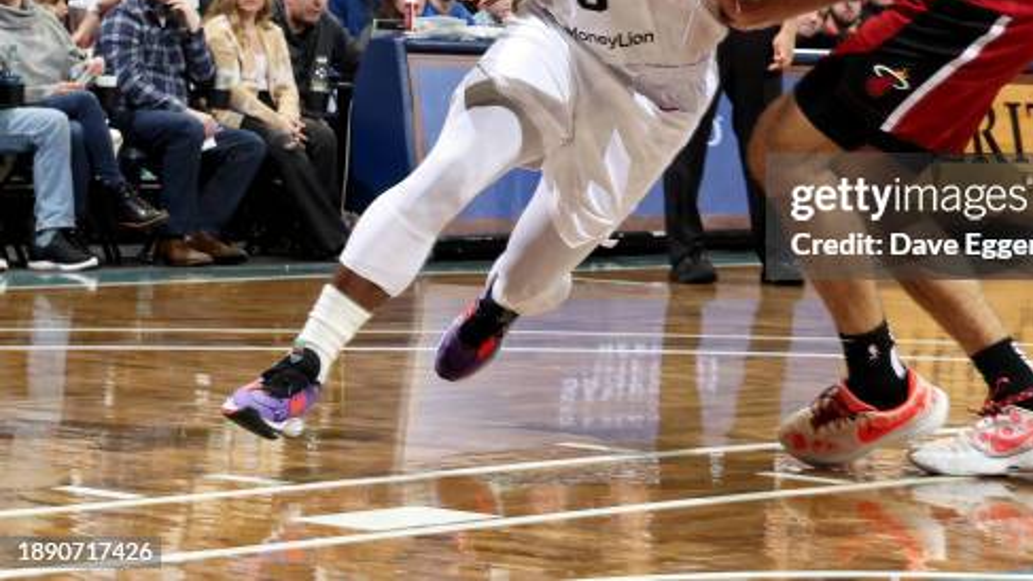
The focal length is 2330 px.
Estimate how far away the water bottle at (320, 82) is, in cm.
1238.3
